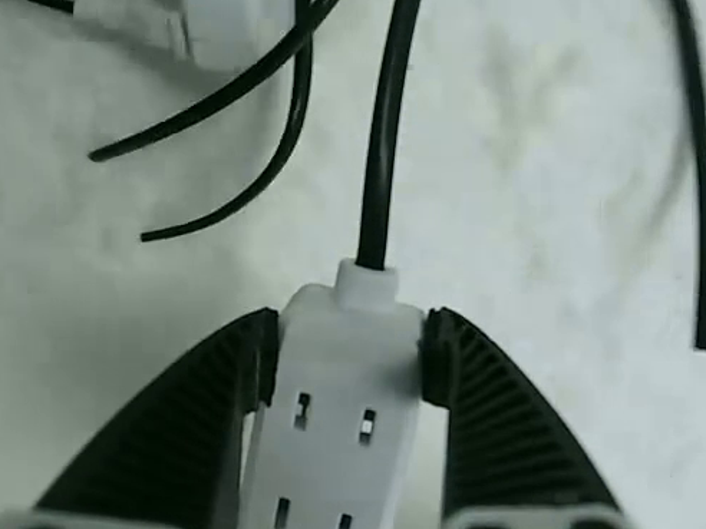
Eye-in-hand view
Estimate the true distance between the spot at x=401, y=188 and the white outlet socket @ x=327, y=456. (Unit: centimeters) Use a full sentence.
The white outlet socket @ x=327, y=456 lies at a distance from the spot at x=401, y=188 of about 9.6 cm.
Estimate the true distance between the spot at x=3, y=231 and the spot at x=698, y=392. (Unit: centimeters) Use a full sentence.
The spot at x=698, y=392 lies at a distance from the spot at x=3, y=231 of about 24.6 cm.
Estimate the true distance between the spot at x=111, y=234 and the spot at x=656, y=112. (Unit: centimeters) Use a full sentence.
The spot at x=656, y=112 lies at a distance from the spot at x=111, y=234 of about 17.5 cm.
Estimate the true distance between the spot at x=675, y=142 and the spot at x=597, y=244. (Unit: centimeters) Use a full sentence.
The spot at x=597, y=244 lies at a distance from the spot at x=675, y=142 of about 3.8 cm.
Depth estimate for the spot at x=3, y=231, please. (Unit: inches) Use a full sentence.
The estimated depth of the spot at x=3, y=231 from the camera is 8.7 in.
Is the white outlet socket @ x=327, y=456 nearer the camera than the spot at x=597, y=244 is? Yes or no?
yes
